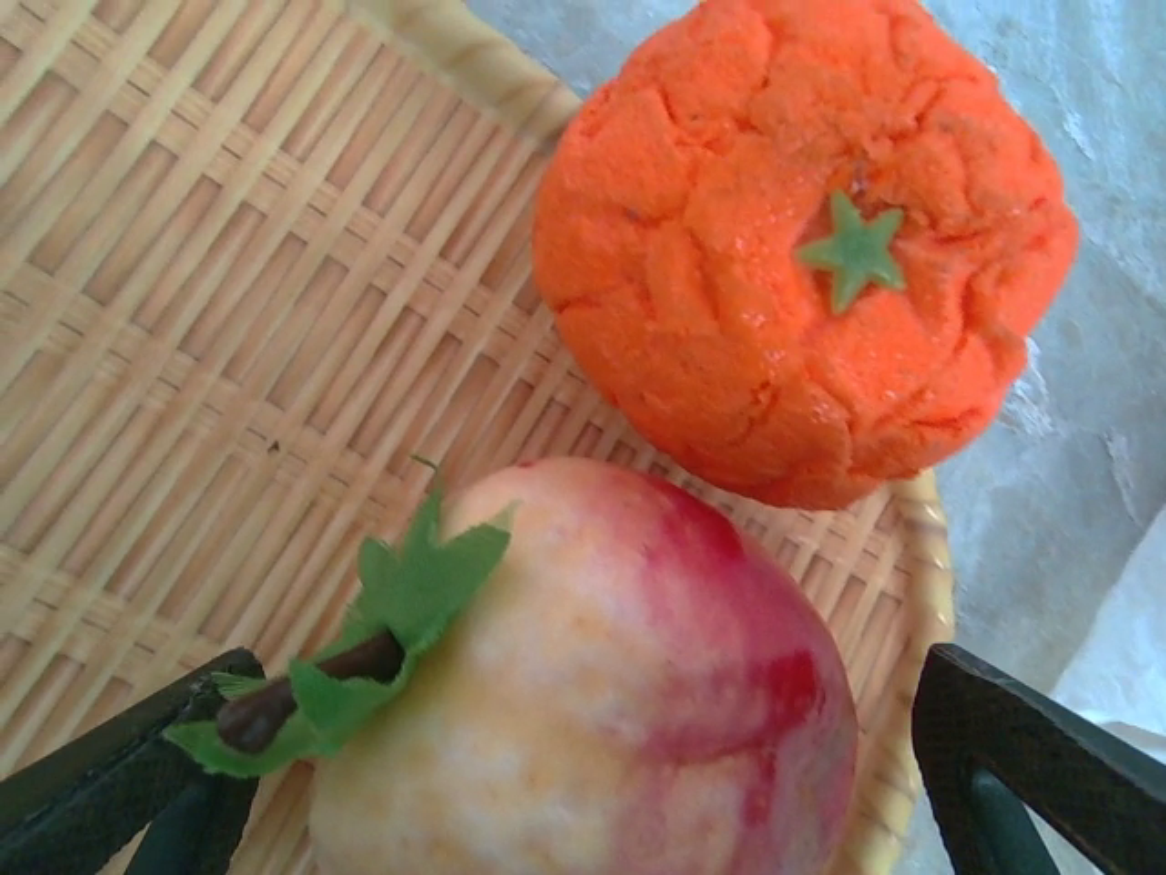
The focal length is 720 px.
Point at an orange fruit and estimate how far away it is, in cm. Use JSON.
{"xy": [802, 237], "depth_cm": 6.7}
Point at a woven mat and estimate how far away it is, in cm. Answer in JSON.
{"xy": [219, 329], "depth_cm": 10.0}
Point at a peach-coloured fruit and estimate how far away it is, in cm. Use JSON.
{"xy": [602, 711], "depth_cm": 6.7}
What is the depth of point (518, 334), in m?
0.113
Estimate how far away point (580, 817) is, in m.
0.064
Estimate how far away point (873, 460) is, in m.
0.074
